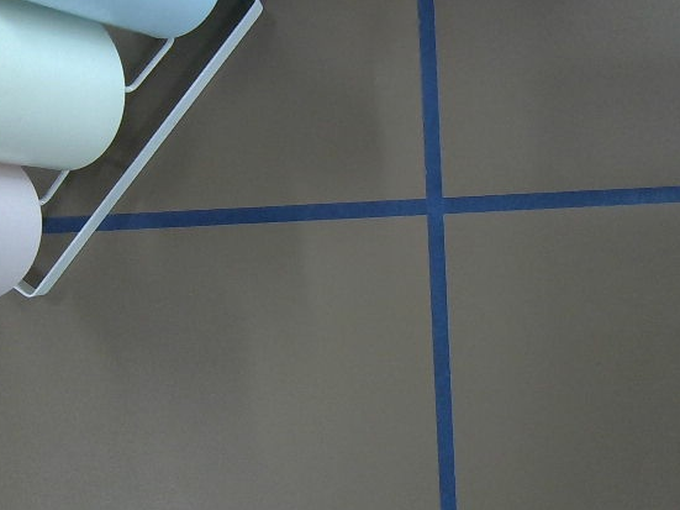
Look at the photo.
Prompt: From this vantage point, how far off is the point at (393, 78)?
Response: 13.8 inches

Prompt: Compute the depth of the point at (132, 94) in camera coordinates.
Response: 14.1 inches

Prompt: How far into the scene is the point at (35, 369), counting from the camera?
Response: 14.6 inches

